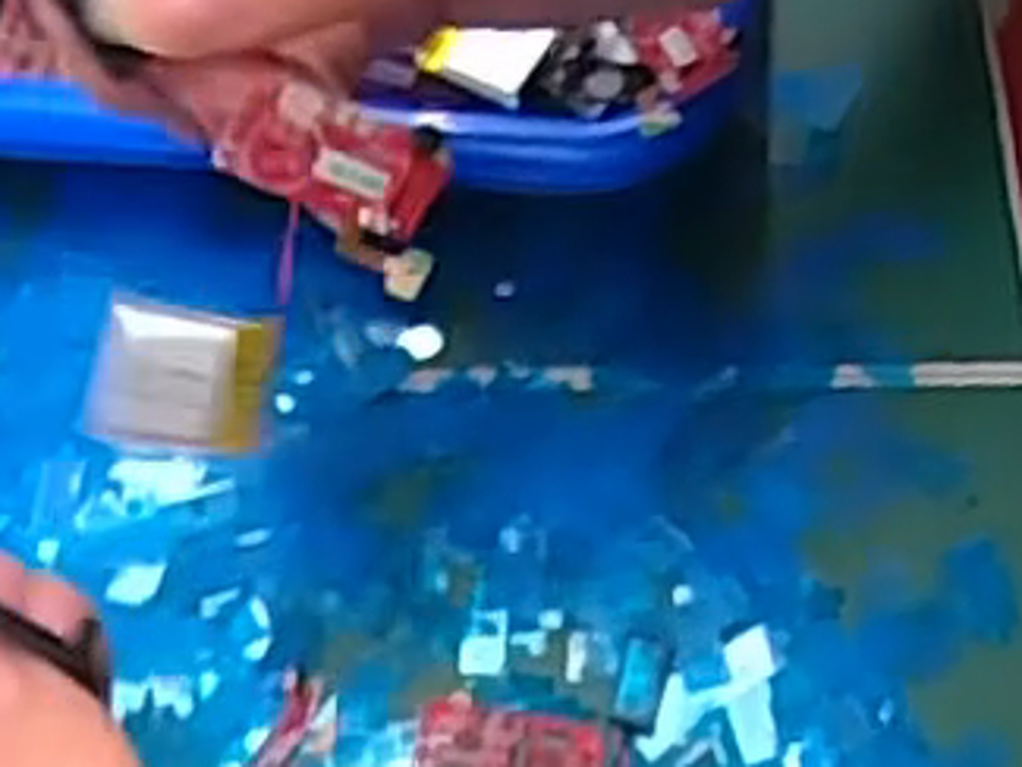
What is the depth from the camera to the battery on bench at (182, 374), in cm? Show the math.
Opposite edges: (92, 368), (270, 394)
Physical span parallel to the image plane: about 2.4 cm
Span in the image = sqrt((270 - 92)^2 + (394 - 368)^2) = 180 px
Focal length: about 1920 px
Depth = focal length * physical span / span in the image = 1920 * 2.4 / 180 = 25.6 cm
